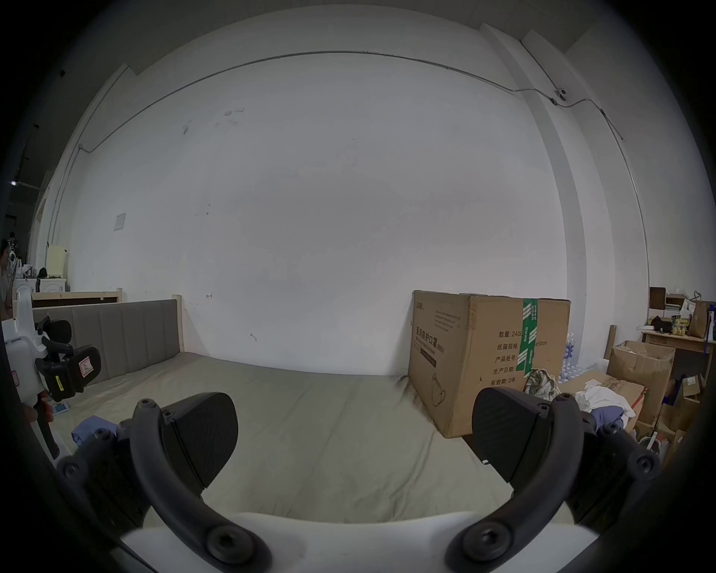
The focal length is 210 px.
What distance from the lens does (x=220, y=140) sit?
113.6 cm

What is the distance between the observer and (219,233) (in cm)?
114.3

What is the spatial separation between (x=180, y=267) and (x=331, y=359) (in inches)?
48.00

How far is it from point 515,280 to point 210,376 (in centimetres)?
192.7

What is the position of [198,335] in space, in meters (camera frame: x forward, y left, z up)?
(1.139, 1.074, -0.327)

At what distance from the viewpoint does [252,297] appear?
1.15 m

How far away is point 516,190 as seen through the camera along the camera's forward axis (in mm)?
1175

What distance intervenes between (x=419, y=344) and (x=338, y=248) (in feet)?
2.20

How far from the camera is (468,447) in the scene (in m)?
0.50

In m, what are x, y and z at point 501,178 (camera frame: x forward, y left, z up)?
(1.172, -1.038, 0.789)

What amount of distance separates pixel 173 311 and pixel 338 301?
1.11 m

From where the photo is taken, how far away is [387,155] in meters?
1.16

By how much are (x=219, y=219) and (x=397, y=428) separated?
4.896 ft

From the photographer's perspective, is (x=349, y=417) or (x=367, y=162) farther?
(x=367, y=162)

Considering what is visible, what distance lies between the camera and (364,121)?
3.797 ft

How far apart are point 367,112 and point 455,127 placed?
660mm

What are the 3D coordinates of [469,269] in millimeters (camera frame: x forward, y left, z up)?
(1175, -678, 108)

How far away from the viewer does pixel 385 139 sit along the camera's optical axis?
1.16 meters

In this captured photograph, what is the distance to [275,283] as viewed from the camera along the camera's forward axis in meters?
1.15

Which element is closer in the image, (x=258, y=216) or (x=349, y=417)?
(x=349, y=417)

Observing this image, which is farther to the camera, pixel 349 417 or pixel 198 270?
pixel 198 270
